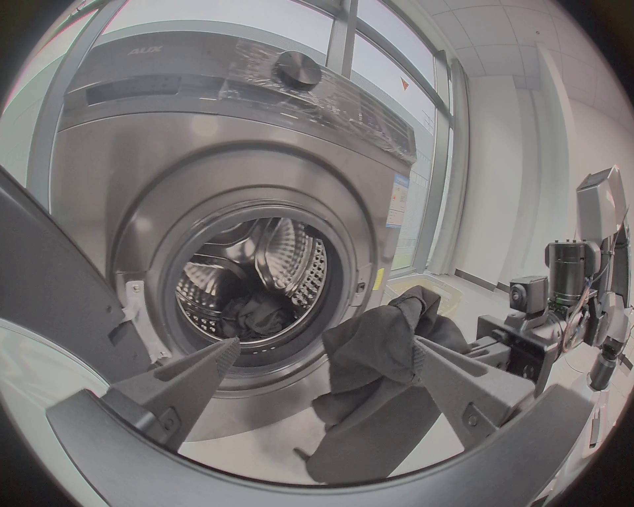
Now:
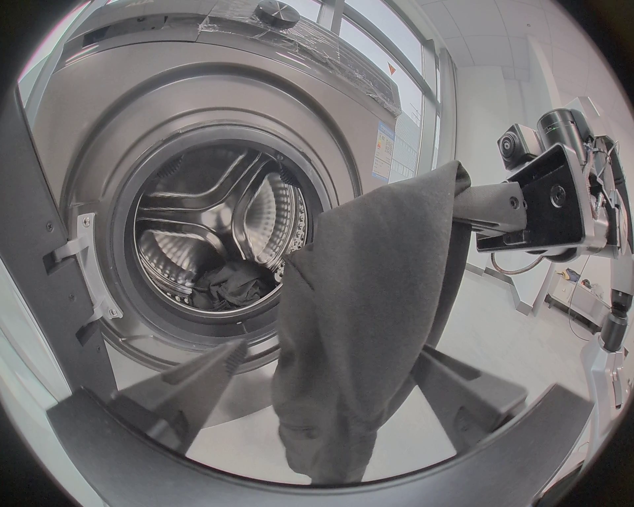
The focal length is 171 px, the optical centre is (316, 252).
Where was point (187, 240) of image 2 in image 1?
[212, 269]
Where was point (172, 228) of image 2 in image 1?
[199, 261]
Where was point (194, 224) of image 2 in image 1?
[220, 258]
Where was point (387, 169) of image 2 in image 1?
[401, 216]
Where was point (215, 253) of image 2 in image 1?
[237, 279]
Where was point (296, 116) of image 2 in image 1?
[319, 185]
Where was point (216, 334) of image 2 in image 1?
[247, 364]
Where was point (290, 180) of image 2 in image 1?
[312, 235]
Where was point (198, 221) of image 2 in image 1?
[223, 255]
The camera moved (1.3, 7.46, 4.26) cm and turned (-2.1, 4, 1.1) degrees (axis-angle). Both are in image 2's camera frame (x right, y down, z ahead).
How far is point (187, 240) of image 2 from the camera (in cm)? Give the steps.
Same point in image 1: (212, 269)
Lens distortion: too large to triangulate
Estimated depth ~ 39.3 cm
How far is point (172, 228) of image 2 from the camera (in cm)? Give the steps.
Same point in image 1: (199, 261)
Lens distortion: too large to triangulate
Estimated depth ~ 36.0 cm
